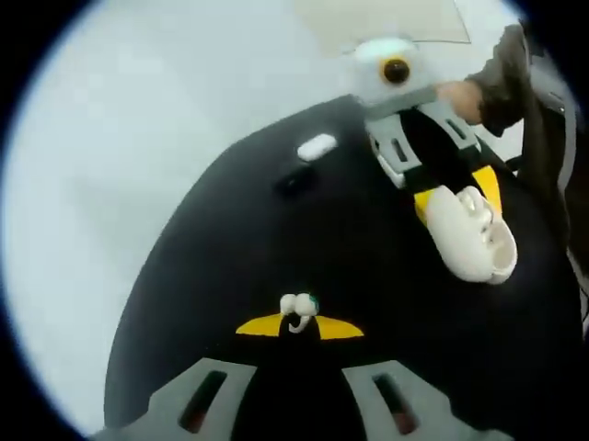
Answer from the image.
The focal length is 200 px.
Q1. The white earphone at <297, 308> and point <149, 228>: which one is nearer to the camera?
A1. the white earphone at <297, 308>

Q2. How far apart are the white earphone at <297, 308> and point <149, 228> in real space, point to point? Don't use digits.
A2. fifty centimetres

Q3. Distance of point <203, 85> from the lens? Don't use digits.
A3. fifty-one centimetres

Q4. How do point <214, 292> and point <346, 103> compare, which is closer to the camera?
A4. point <214, 292>

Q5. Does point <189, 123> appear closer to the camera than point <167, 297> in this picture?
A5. no

